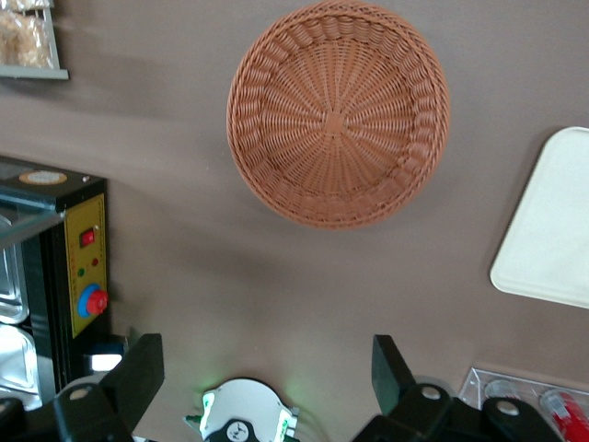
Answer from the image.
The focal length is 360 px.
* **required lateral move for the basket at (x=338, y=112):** right
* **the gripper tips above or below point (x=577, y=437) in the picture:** above
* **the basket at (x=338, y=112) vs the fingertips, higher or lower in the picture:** higher
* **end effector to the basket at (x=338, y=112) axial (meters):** 0.371
